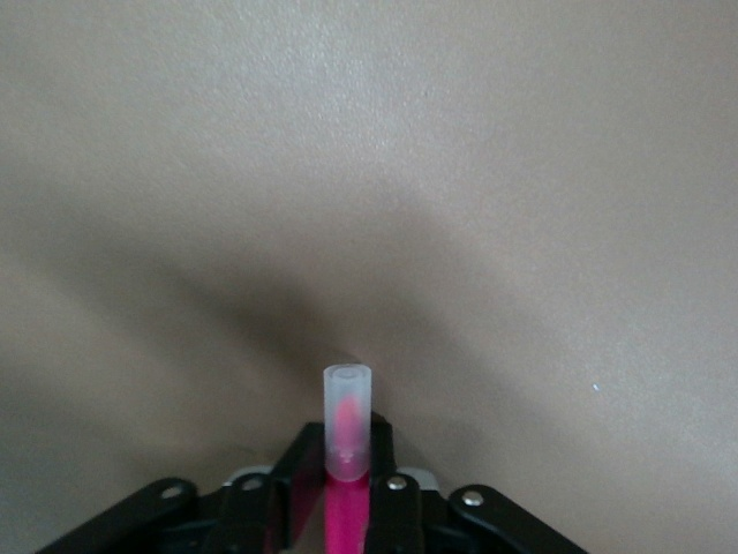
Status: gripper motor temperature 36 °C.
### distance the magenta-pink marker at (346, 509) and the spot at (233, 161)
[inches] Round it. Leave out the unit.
4

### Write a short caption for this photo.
Robot gripper holding a pink marker

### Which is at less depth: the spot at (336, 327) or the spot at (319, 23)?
spot at (319, 23)

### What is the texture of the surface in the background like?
It looks plain and finely grained, with a slight sheen.

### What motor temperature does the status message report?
The status message reports a gripper motor temperature of 36 °C.

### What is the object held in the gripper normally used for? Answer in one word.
Marking

